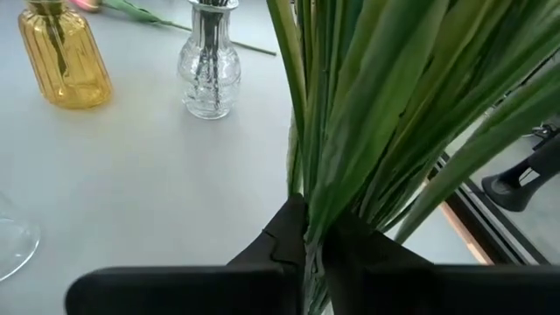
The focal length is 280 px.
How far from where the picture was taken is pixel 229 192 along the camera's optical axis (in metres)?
0.290

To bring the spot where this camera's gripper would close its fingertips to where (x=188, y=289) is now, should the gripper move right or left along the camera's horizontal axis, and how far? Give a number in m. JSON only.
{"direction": "left", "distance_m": 0.022}

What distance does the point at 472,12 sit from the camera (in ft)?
0.226

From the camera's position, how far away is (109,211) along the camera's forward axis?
249 mm

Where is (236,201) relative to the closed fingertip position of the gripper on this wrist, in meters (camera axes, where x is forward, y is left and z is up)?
(0.176, 0.058, -0.025)

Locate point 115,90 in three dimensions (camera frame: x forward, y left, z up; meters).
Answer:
(0.344, 0.207, 0.084)

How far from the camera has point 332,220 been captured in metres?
0.081

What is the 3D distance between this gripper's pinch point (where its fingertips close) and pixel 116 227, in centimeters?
20.8

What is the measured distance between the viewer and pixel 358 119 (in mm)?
76

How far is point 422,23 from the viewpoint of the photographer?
0.206 ft

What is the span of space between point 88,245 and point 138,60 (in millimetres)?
267

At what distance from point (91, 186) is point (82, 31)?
15.3 cm

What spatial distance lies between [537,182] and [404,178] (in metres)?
2.127

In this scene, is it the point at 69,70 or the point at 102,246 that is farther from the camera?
the point at 69,70

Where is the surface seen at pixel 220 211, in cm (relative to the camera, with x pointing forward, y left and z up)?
(27.4, 6.1, -5.1)

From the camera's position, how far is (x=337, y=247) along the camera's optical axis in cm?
7.2

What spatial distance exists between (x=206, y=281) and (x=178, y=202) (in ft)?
0.832

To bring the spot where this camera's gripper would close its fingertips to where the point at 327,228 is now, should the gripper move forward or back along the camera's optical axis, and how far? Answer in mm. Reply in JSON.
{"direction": "back", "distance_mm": 29}

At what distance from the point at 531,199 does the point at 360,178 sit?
2.348 metres

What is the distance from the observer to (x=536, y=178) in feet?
5.384

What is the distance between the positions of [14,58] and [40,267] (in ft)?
0.920

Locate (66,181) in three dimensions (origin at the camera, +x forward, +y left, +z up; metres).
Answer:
(0.257, 0.200, -0.021)

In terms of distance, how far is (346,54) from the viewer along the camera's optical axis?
7.7cm

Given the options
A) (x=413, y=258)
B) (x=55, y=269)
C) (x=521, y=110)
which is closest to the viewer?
(x=413, y=258)

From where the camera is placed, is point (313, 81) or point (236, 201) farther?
point (236, 201)

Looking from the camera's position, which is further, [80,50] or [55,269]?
[80,50]

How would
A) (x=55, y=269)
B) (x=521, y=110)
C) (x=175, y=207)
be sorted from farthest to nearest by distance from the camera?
(x=175, y=207) → (x=55, y=269) → (x=521, y=110)
